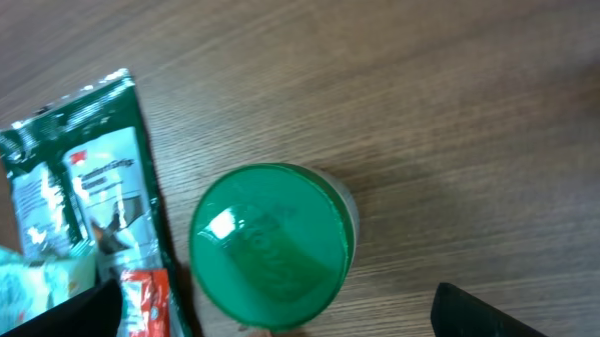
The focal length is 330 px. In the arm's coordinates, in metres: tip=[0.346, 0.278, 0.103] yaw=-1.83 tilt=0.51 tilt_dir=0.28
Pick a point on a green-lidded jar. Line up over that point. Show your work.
Green-lidded jar: pixel (275, 224)
Where the gripper would land: (296, 273)
Gap right in the picture ≈ -0.008 m
Gap up in the picture ≈ 0.019 m
Picture right, in the arm's axes = (cos(yaw), sin(yaw)) = (cos(-1.83), sin(-1.83)) = (-0.256, -0.967)
Picture up, in the arm's axes = (-sin(yaw), cos(yaw)) = (0.967, -0.256)
Move = gap right * picture right + gap up * picture up = -0.008 * (-0.256, -0.967) + 0.019 * (0.967, -0.256) = (0.020, 0.003) m
Goal = tip + move = (0.346, 0.278) + (0.020, 0.003) = (0.366, 0.281) m
Length of the move = sqrt(0.020^2 + 0.003^2) = 0.02022 m
Lined up to begin with (within 0.02 m)? 0.02022 >= 0.02, so no
